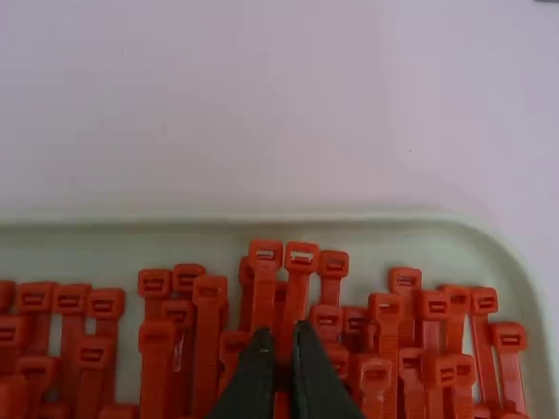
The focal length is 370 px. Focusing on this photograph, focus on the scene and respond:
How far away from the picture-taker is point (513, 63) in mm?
153

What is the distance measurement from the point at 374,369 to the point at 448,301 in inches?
1.33

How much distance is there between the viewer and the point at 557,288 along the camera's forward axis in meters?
0.13

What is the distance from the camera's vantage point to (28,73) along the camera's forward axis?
12.5cm

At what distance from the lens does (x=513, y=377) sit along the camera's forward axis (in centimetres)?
11.6

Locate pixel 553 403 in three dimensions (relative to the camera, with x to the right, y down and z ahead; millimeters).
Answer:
(86, 61, 115)

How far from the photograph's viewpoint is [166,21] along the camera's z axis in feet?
0.45

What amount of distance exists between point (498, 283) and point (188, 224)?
10.4 cm

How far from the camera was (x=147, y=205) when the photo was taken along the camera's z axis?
120mm

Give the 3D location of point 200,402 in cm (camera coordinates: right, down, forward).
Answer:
(-2.2, 5.3, 10.2)

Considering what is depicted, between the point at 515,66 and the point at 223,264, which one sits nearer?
the point at 223,264

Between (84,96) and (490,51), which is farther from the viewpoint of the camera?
(490,51)

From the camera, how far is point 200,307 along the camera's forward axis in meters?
0.11

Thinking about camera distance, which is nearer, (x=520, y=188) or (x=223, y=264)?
(x=223, y=264)

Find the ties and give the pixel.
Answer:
(84, 357)

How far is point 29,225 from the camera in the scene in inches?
4.20

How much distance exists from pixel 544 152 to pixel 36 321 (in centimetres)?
18.6

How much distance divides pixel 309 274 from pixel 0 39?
0.430 ft
